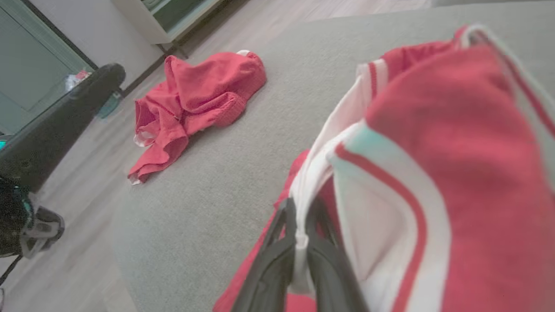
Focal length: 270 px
Tell me the distance from the viewpoint to the point at (327, 58). Tell me briefly.
About 37.7 centimetres.
closer one? the point at (433, 14) / the point at (220, 220)
Tell me briefly.
The point at (220, 220) is nearer.
Need depth of the point at (343, 1) from the camera. Tell me briefly.
It's 149.8 centimetres away.
What's the camera's distance to the point at (172, 275)? Tell me briefly.
Maybe 26.7 centimetres.
Range to the point at (326, 5)? Tell me briefly.
157.7 centimetres or so.
